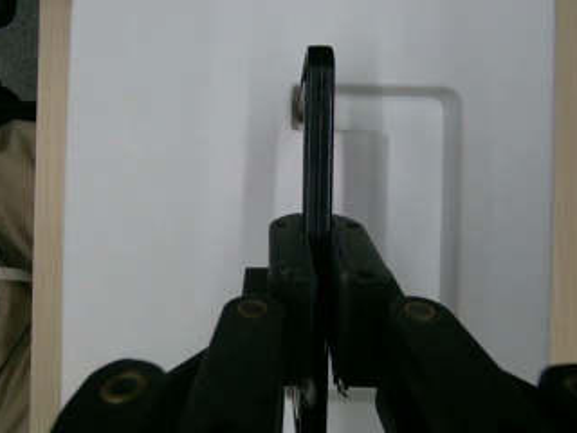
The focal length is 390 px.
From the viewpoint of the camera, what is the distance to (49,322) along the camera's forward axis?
0.33 metres

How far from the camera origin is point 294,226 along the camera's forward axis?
0.407 ft

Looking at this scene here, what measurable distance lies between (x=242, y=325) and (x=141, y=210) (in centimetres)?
25.1

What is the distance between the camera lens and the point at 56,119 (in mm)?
332

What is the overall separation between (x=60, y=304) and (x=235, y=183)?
0.613 feet

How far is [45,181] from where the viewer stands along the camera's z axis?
1.086ft

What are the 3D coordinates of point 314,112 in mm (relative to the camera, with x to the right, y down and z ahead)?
(7, -28, 106)

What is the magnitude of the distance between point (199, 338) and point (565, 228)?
31.2 centimetres

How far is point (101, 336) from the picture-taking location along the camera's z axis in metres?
0.31

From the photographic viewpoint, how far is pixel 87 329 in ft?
1.01

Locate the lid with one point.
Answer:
(296, 109)

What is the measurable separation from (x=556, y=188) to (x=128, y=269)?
35.5 cm

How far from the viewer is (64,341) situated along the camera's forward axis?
1.028 feet

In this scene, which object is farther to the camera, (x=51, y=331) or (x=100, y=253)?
(x=51, y=331)

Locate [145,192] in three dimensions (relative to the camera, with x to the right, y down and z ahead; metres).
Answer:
(-0.110, -0.019, 0.297)

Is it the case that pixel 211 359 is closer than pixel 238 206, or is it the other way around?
pixel 211 359

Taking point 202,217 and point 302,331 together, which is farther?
point 202,217

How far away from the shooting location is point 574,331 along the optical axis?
33.0cm

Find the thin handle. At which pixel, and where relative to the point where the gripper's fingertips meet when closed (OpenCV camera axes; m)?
(320, 136), offset (0.004, -0.028, -0.006)
